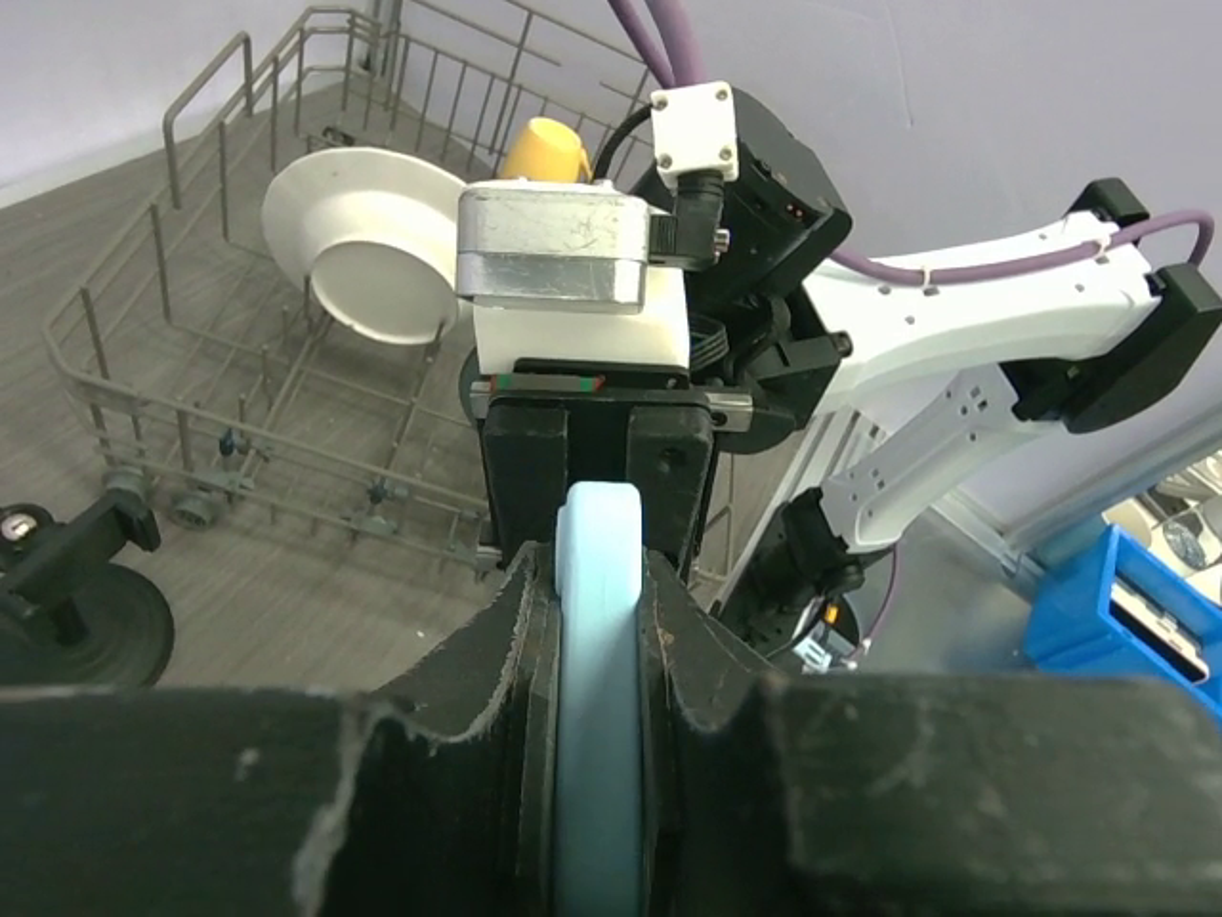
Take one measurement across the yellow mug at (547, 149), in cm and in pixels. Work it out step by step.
True size ≈ 7.3 cm
Endpoints: (512, 147), (585, 152)
Size in pixels = √((585 - 512)² + (152 - 147)²) = 73 px
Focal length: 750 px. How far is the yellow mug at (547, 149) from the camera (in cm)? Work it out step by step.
Distance = focal length × true size / size in pixels = 750 × 7.3 / 73 = 75.0 cm
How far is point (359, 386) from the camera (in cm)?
67.6
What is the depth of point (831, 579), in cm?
64.7
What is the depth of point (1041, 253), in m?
0.37
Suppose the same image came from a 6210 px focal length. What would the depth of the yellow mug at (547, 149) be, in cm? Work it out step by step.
Distance = focal length × true size / size in pixels = 6210 × 7.3 / 73 = 621.0 cm
